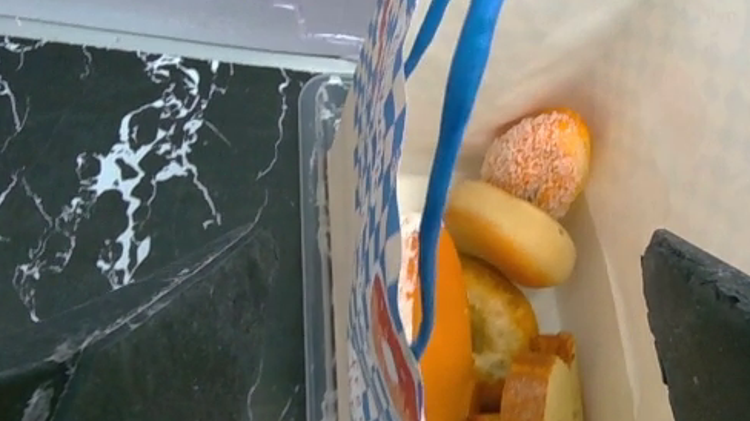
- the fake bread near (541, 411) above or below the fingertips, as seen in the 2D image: below
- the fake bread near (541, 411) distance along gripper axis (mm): 36
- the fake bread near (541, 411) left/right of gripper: right
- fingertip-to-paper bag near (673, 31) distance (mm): 216
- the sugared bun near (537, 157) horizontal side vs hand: right
